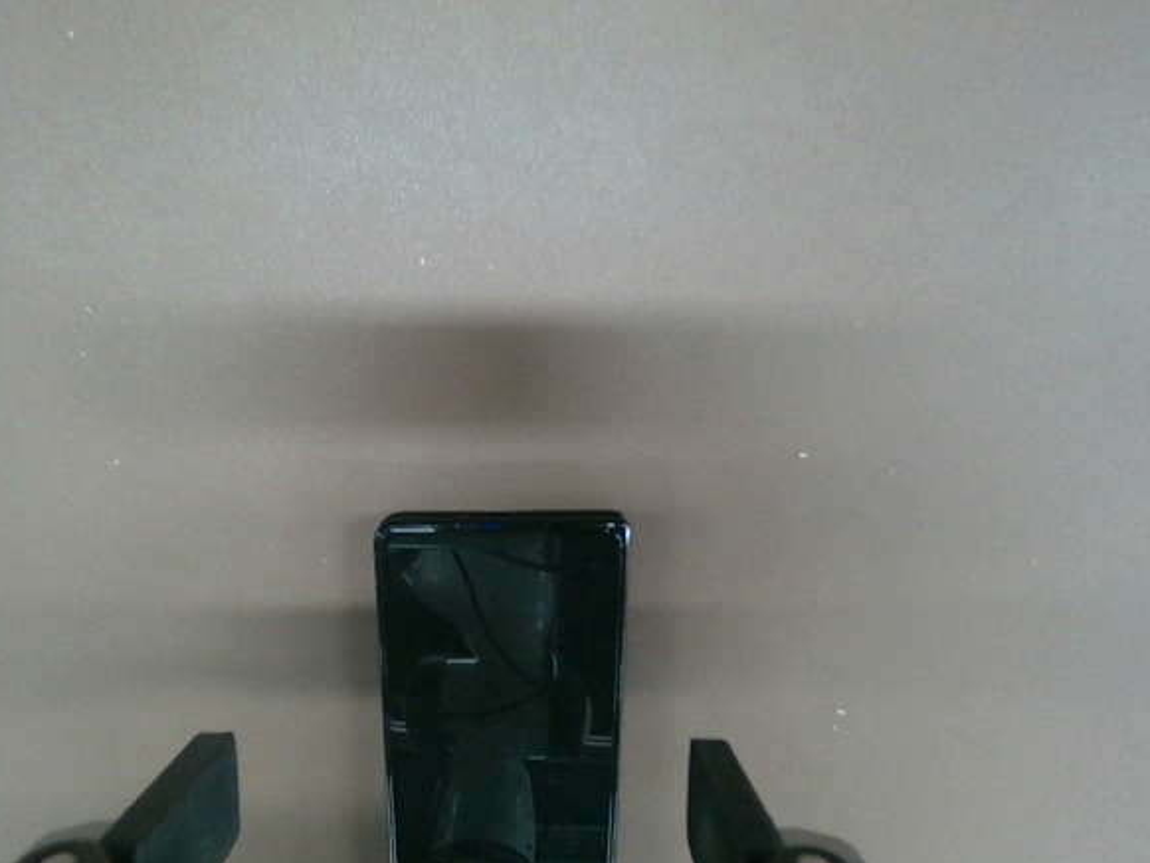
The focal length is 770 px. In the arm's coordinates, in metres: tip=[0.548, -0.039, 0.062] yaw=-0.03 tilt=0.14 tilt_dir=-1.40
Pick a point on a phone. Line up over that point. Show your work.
Phone: at (501, 604)
Spot straight below the gripper: (476, 638)
Error right in the picture ≈ 0.007 m
Error up in the picture ≈ 0.010 m
Picture right, in the arm's axes = (cos(yaw), sin(yaw)) = (cos(-0.03), sin(-0.03)) = (1.000, -0.030)
Picture up, in the arm's axes = (-sin(yaw), cos(yaw)) = (0.030, 1.000)
Move = error right * picture right + error up * picture up = 0.007 * (1.000, -0.030) + 0.010 * (0.030, 1.000) = (0.007, 0.010) m
Target = tip + move = (0.548, -0.039) + (0.007, 0.010) = (0.555, -0.029) m
Distance to move = sqrt(0.007^2 + 0.010^2) = 0.012 m
Already lined up (within 0.02 m)? 0.012 < 0.02, so yes
